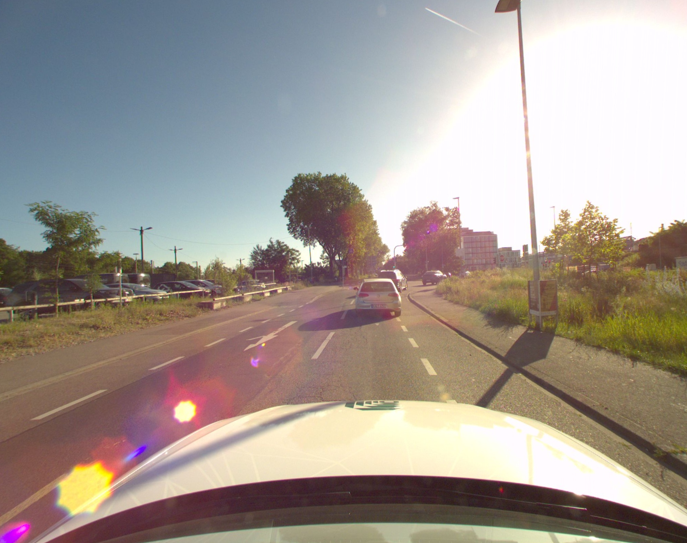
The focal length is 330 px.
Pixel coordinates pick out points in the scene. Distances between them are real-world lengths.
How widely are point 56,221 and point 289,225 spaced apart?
65.5 metres

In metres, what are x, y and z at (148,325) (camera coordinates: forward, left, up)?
(12.54, 7.02, -1.94)

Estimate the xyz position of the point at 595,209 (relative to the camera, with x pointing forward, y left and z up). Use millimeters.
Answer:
(20204, -16379, 3969)

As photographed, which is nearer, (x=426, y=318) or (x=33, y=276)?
(x=426, y=318)

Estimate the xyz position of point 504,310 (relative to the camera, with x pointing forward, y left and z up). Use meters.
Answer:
(9.66, -4.91, -1.17)

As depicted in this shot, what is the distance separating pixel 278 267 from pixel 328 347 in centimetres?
4145

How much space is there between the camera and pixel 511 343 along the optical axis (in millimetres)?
6673

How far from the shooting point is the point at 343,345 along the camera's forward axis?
733 cm

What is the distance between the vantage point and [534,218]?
327 inches

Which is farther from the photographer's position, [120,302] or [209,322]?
[120,302]

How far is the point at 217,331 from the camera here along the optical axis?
1108 centimetres

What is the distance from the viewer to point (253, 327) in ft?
36.7

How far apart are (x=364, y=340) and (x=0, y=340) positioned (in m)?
8.88

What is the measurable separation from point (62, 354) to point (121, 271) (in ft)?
26.0

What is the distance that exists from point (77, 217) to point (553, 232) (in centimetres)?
3422

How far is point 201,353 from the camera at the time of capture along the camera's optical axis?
745 centimetres

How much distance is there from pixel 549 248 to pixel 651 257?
4877 cm

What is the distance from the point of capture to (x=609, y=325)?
636 cm

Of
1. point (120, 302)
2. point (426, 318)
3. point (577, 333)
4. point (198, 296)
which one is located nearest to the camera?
point (577, 333)

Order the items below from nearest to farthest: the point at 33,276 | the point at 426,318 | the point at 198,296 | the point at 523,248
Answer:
the point at 426,318, the point at 198,296, the point at 33,276, the point at 523,248

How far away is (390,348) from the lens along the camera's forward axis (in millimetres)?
6834

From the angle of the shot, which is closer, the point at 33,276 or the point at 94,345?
the point at 94,345

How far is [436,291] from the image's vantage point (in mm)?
22943
